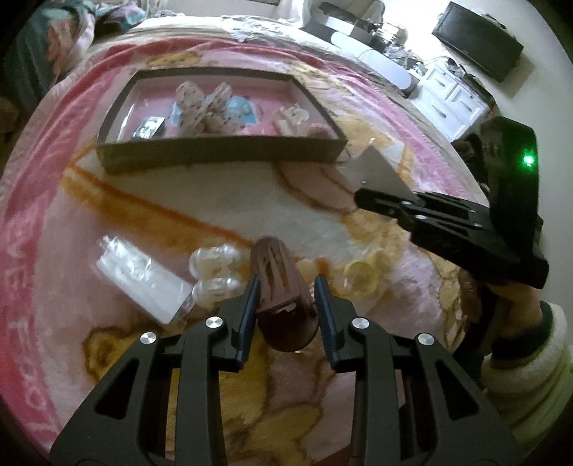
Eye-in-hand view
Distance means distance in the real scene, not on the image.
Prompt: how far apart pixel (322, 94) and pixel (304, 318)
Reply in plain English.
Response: Just about 19.2 in.

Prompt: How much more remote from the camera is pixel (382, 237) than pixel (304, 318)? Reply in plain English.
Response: By about 5.6 in.

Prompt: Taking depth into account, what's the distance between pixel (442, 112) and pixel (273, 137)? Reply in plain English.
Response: About 64.3 in apart.

